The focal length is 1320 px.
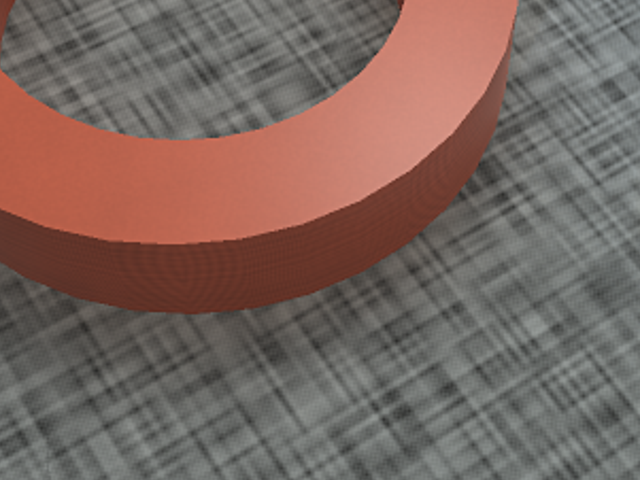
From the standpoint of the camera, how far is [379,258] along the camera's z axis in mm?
233

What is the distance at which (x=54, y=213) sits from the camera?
8.37 inches

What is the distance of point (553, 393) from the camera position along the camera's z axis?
22.0cm

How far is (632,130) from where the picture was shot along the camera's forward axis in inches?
9.67

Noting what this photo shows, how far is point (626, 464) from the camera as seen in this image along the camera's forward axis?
0.21 metres

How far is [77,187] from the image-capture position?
21.5cm
